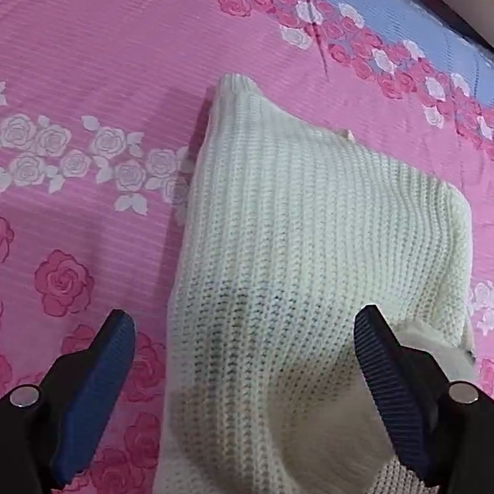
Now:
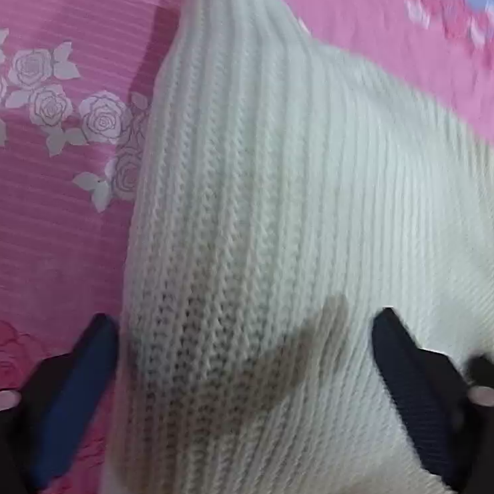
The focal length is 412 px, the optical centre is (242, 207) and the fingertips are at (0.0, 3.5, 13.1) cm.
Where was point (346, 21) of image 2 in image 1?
[375, 130]
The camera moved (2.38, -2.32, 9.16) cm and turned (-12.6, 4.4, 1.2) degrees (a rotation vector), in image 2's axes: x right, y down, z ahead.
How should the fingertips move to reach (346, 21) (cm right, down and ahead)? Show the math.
Same point in image 1: (375, 130)
Lens distortion: too large to triangulate
Estimated depth ≈ 28.5 cm
Right of the camera ≈ 7.9 cm
Down from the camera ≈ -14.3 cm
Offset = (right, down, depth) − fingertips = (7.9, -14.3, 28.5) − (0.0, 3.5, 13.1) = (7.9, -17.8, 15.4) cm
Between the fingers? no
